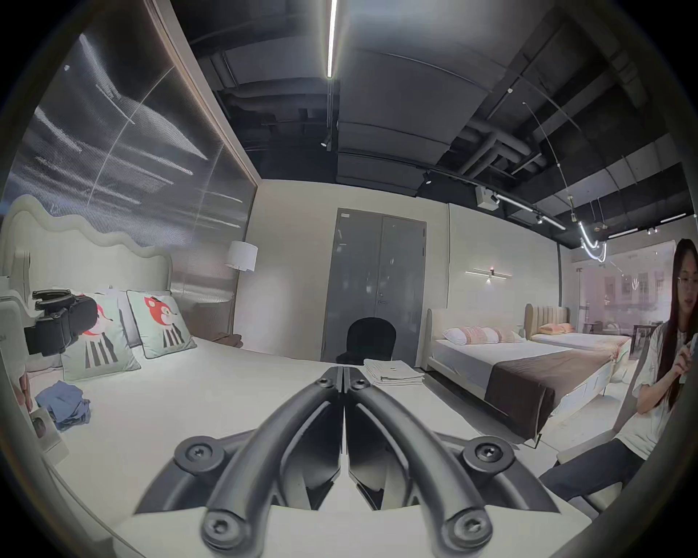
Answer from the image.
Between point [212, 294] and point [227, 413], which is at greater depth? Return JSON. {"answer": "point [212, 294]"}
Between point [395, 101] and point [502, 138], which is at greater depth? Return JSON. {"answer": "point [502, 138]"}
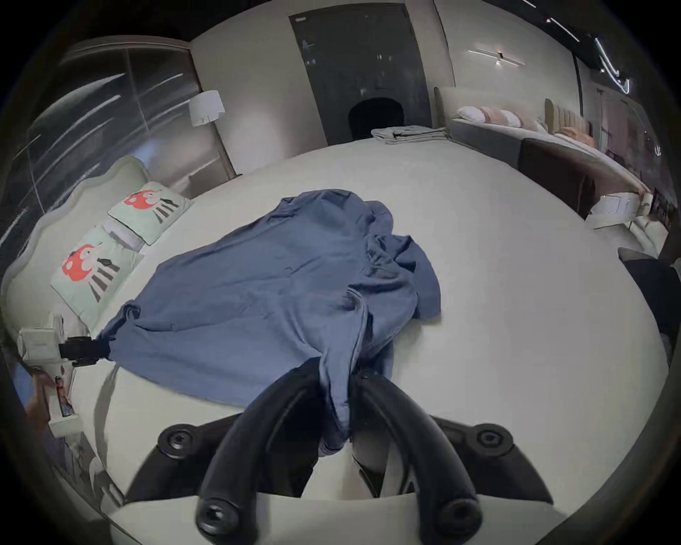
Between point [350, 98] and point [446, 313], which is at greater depth? Return JSON. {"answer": "point [350, 98]"}
Between point [313, 133] and point [385, 240], which is at greater depth? Return JSON. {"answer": "point [313, 133]"}
